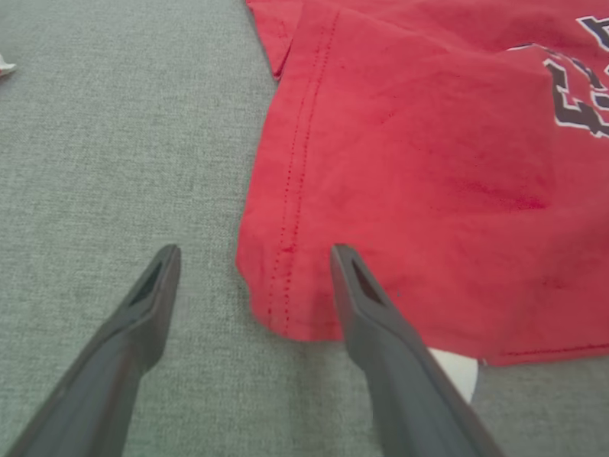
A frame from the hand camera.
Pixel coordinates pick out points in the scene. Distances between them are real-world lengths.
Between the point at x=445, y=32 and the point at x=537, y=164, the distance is 14.0 cm.
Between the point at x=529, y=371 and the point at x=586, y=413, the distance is 2.3 cm.
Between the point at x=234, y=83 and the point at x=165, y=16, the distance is 9.4 cm.
